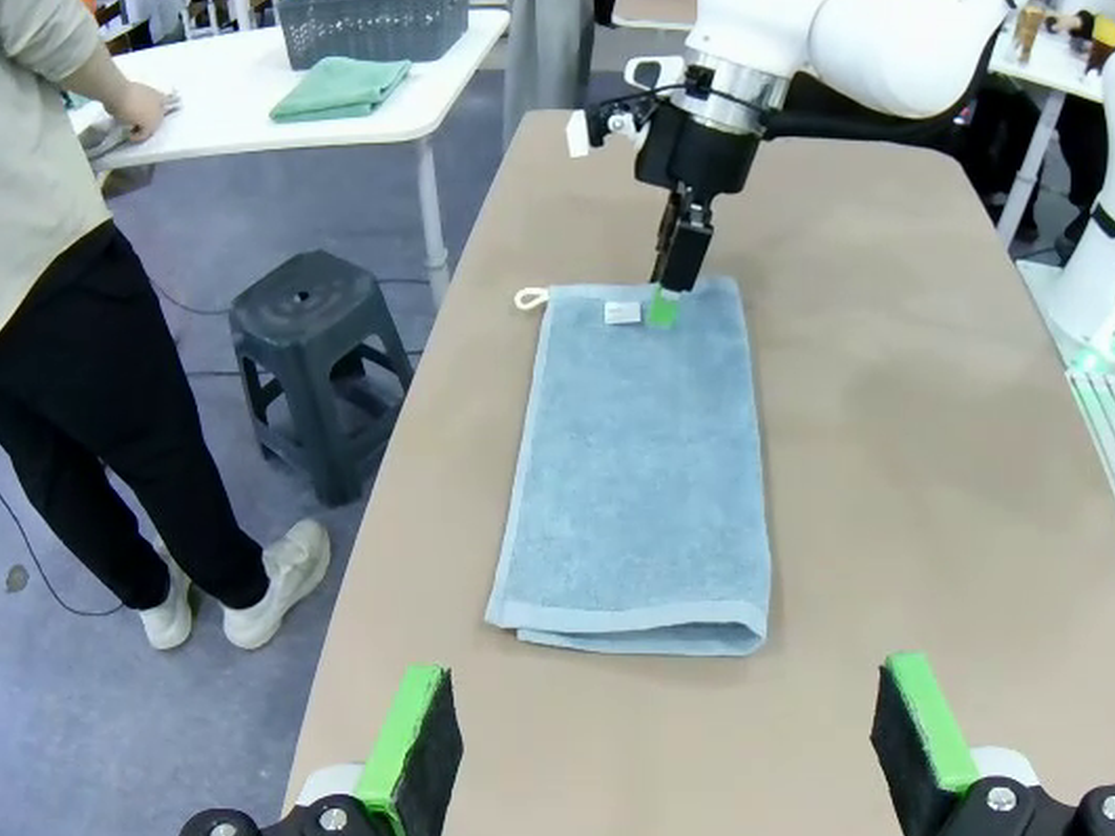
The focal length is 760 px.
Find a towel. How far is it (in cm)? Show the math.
Pixel: (637, 551)
Edge pixels: (517, 467), (761, 467)
Size in pixels = 761 - 517 = 244 px
Physical size: about 17.8 cm
Depth = focal length * physical size / size in pixels = 760 * 17.8 / 244 = 55.4 cm
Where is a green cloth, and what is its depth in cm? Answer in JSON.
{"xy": [343, 87], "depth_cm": 94.1}
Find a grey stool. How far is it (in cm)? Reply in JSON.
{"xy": [301, 324], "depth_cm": 129.6}
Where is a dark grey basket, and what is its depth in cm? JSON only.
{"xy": [404, 13], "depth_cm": 102.6}
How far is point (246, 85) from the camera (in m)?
1.031
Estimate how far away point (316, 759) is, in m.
0.397
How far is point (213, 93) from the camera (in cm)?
102.0
